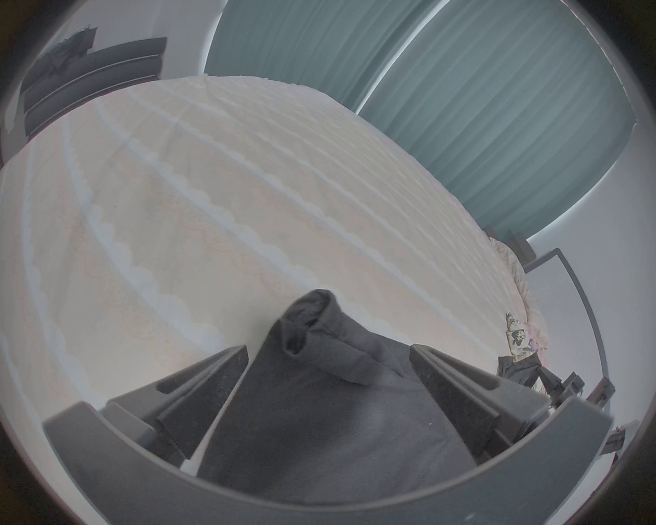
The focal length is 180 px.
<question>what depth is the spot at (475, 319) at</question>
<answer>26.3 cm</answer>
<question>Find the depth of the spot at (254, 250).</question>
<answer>13.1 cm</answer>
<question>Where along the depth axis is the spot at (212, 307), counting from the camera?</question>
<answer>9.8 cm</answer>
